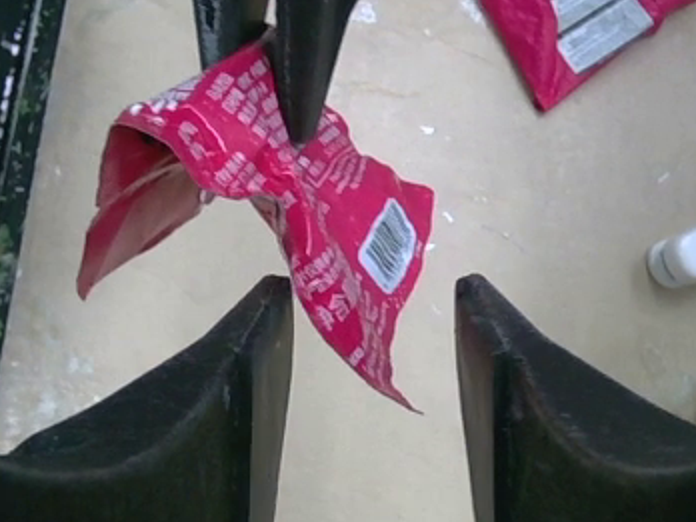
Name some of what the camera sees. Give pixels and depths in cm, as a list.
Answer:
- packet (307, 197): 13.7 cm

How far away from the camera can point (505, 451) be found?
91 millimetres

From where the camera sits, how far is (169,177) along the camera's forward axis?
13.2cm

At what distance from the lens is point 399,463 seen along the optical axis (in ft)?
1.470

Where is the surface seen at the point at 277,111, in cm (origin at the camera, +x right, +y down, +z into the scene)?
(-1.3, -2.9, 14.8)

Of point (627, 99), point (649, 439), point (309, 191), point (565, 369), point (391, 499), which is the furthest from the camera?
point (627, 99)

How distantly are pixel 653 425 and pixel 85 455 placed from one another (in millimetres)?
54

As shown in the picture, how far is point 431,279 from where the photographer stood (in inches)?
18.25

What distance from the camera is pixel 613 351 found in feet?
1.527

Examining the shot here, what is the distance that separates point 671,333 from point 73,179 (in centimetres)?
36.5

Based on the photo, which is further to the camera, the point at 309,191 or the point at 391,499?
the point at 391,499

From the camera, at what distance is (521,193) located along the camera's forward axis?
1.557 feet

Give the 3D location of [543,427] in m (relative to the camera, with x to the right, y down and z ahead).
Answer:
(0.020, 0.016, 0.079)

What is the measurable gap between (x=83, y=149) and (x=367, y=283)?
34.2cm

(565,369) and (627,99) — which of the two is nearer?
(565,369)

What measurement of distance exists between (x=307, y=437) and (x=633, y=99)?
0.290 m

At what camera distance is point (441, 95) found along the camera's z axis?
48.0 cm

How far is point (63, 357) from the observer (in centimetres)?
44.3
